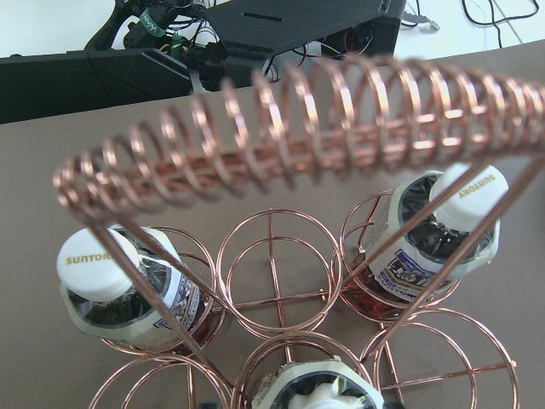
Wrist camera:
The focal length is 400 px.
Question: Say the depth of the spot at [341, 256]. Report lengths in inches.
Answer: 11.6 inches.

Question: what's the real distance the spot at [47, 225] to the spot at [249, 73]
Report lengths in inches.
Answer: 11.2 inches.

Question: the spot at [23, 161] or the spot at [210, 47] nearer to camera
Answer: The spot at [23, 161].

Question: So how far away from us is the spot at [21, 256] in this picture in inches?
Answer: 15.5 inches.

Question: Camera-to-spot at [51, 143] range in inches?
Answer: 17.8 inches.

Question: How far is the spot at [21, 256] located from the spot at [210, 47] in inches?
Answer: 13.5 inches.

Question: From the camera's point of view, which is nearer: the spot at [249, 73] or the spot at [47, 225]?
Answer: The spot at [47, 225].

